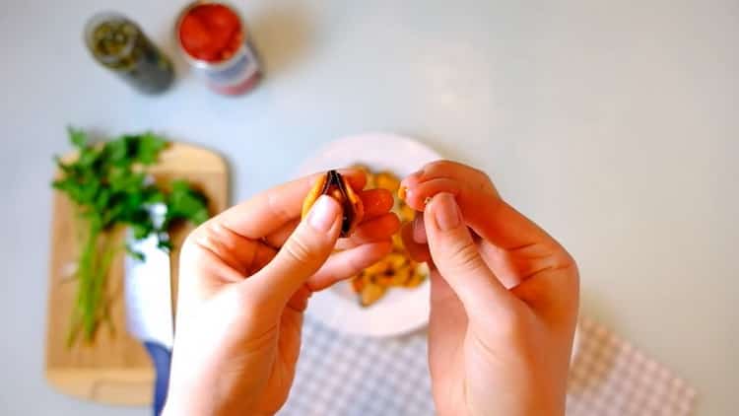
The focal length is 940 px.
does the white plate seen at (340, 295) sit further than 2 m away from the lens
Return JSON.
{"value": false}
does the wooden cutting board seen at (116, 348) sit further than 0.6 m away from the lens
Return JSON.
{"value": true}
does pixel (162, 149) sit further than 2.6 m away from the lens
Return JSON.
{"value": false}
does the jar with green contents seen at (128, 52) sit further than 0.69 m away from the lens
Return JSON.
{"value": true}
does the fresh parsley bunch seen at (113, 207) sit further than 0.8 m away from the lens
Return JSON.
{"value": true}
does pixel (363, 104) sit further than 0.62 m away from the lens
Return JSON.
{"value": true}
